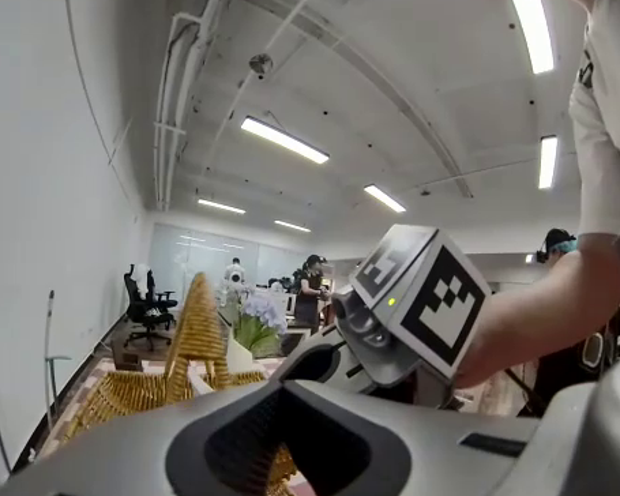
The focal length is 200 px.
<question>Which sits further from the lens, point x=158, y=256 or point x=205, y=239?</question>
<answer>point x=205, y=239</answer>
<question>How much more depth does point x=247, y=247 have than point x=111, y=329?</question>
<answer>3.53 meters</answer>
<question>What's the camera depth reading for point x=439, y=211?</question>
<answer>4.40 meters</answer>
<question>Estimate the depth separation of point x=245, y=254 relative to point x=423, y=338.</question>
<answer>5.31 meters</answer>
<question>So how far is point x=247, y=247 from point x=205, y=239?</question>
<answer>1.16 meters</answer>
